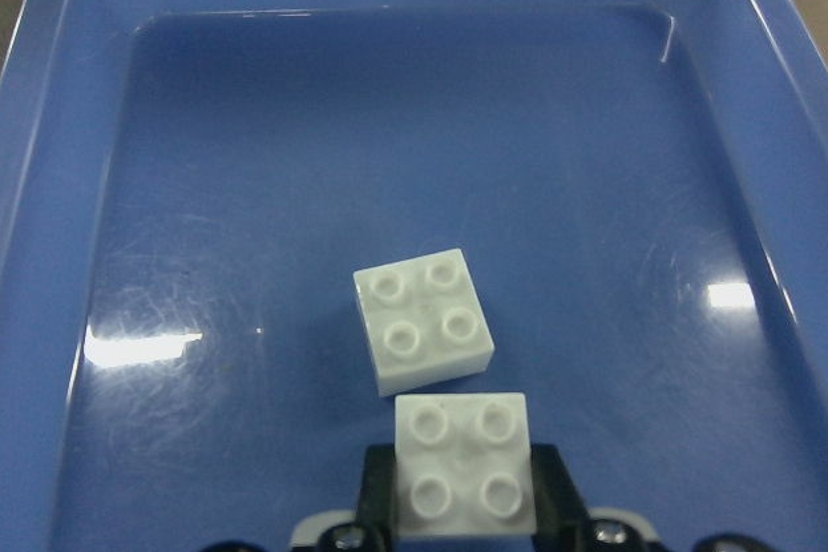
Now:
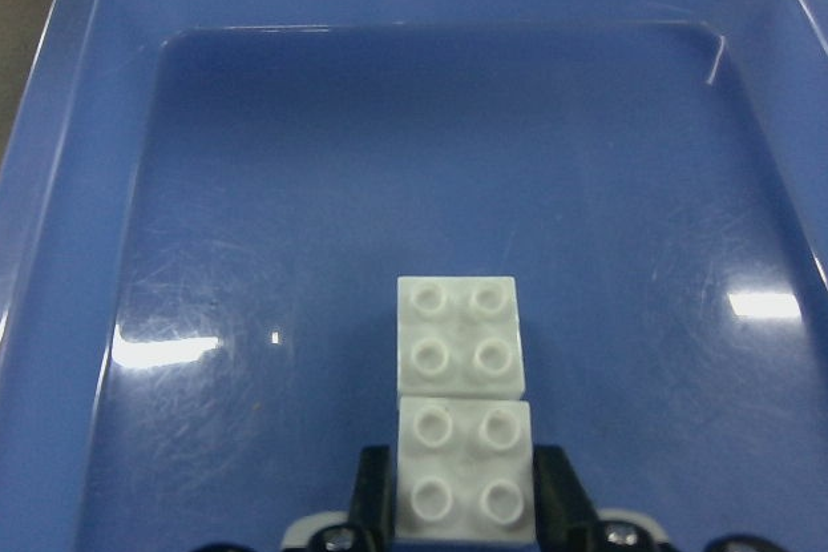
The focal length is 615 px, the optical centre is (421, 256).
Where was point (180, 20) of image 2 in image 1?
[152, 7]
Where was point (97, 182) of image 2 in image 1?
[73, 161]
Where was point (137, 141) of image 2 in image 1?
[112, 123]
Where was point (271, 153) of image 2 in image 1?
[241, 132]
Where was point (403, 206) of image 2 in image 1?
[367, 181]
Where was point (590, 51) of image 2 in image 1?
[547, 32]
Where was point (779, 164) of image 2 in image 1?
[724, 136]
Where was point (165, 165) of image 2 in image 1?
[139, 145]
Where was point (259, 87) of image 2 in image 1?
[229, 69]
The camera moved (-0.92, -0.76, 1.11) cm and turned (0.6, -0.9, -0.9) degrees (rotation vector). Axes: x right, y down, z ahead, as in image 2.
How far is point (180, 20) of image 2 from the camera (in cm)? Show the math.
Match in image 1: (152, 7)
Lens distortion: small
With the camera's turn undone = (152, 7) rotated by (-0.6, 0.9, 0.9) degrees = (168, 12)
Parallax in x = 168 − 180 = -12 px
Pixels from centre = 168 − 421 = -253 px
Depth = (focal length × move right − pixels from centre × move ahead) / parallax = (615 × (-0.92) − (-253) × 1.11) / (-12) = (-565.8 − (-280.83)) / (-12) = -284.97 / (-12) = 23.7 cm
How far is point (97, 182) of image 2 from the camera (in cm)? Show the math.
Match in image 1: (73, 161)
Lens distortion: small
With the camera's turn undone = (73, 161) rotated by (-0.6, 0.9, 0.9) degrees = (88, 163)
Parallax in y = 163 − 182 = -19 px
Pixels from centre = 163 − 256 = -93 px
Depth = (focal length × move down − pixels from centre × move ahead) / parallax = (615 × (-0.76) − (-93) × 1.11) / (-19) = (-467.4 − (-103.23)) / (-19) = -364.17 / (-19) = 19.2 cm
